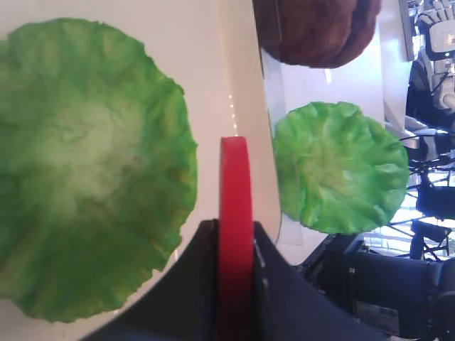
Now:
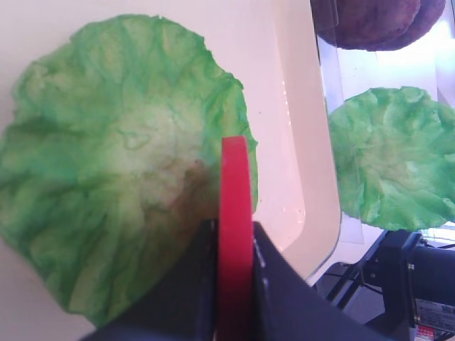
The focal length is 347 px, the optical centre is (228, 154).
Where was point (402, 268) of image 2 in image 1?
[344, 271]
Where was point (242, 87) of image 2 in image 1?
[182, 93]
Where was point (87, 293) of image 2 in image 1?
[14, 277]
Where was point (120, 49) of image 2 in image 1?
[59, 49]
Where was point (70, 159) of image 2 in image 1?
[2, 149]
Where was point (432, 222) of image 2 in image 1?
[365, 227]
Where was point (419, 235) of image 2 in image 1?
[361, 242]
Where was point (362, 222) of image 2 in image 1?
[302, 225]
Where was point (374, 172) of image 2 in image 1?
[314, 179]
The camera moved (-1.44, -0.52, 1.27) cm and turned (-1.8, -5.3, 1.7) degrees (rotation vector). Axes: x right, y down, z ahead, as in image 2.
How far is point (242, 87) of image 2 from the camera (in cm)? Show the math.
Match in image 1: (182, 93)
Lens distortion: small
Without the rotation = (182, 93) rotated by (1.8, 5.3, -1.7) degrees = (212, 83)
Shift in x = 212 − 242 = -30 px
Pixels from centre = 212 − 228 = -16 px
Depth = (focal length × move right − pixels from centre × move ahead) ÷ shift = (347 × (-1.44) − (-16) × 1.27) ÷ (-30) = (-499.68 − (-20.32)) ÷ (-30) = -479.36 ÷ (-30) = 16.0 cm
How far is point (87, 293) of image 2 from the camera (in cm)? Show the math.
Match in image 1: (14, 277)
Lens distortion: small
Without the rotation = (14, 277) rotated by (1.8, 5.3, -1.7) degrees = (61, 265)
Shift in y = 265 − 293 = -28 px
Pixels from centre = 265 − 154 = 111 px
Depth = (focal length × move down − pixels from centre × move ahead) ÷ shift = (347 × (-0.52) − 111 × 1.27) ÷ (-28) = (-180.44 − 140.97) ÷ (-28) = -321.41 ÷ (-28) = 11.5 cm
